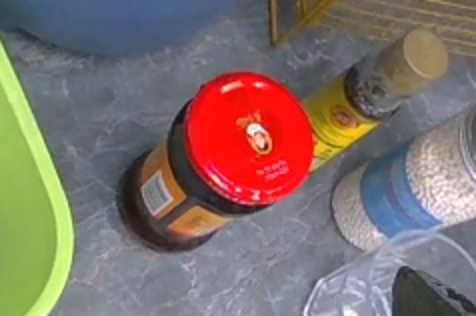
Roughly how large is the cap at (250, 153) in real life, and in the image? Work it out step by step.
True size ≈ 6.5 cm
Edges: (250, 73), (250, 203)
Apparent size = 203 - 73 = 130 px
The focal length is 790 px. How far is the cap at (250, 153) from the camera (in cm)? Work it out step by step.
Depth = focal length · true size / apparent size = 790 · 6.5 / 130 = 39.5 cm
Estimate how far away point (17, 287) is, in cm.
40.2
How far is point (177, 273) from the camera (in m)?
0.486
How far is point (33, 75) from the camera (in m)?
0.489
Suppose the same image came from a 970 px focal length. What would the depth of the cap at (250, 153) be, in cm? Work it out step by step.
Depth = focal length · true size / apparent size = 970 · 6.5 / 130 = 48.5 cm
